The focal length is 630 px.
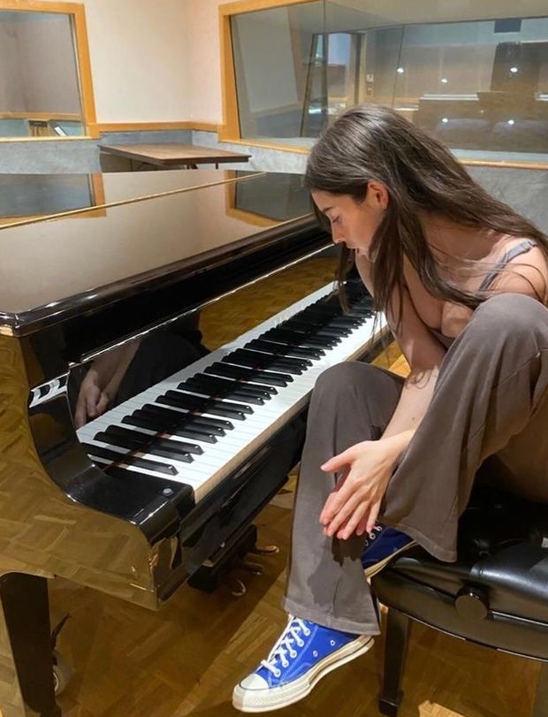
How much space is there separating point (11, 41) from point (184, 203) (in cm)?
521

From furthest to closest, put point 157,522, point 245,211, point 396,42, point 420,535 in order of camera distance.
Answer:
point 396,42, point 245,211, point 420,535, point 157,522

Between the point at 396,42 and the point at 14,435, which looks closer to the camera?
the point at 14,435

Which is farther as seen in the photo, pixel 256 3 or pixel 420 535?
pixel 256 3

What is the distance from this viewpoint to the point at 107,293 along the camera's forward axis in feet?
2.88

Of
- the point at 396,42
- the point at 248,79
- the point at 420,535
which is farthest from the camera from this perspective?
the point at 248,79

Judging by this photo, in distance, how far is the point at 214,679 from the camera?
1.39 metres

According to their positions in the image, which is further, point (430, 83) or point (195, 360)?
point (430, 83)

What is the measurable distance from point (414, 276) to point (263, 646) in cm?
95

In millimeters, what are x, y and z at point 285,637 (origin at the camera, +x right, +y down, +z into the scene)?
(20, 493, 1088)

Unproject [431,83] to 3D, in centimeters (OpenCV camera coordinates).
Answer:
(130, -226, 519)

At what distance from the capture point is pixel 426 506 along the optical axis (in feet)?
3.27

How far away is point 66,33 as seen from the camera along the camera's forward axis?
569cm

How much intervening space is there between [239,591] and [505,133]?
430cm

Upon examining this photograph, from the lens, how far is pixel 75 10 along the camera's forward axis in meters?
5.54

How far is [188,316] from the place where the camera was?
1.08m

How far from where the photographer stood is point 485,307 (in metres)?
0.91

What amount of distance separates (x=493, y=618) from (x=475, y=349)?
45cm

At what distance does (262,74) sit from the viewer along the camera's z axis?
20.1 ft

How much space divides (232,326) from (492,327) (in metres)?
0.52

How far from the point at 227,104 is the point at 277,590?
558 cm

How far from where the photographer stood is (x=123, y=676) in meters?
1.40

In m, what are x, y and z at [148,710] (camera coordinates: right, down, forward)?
(-0.27, 0.75, 1.32)
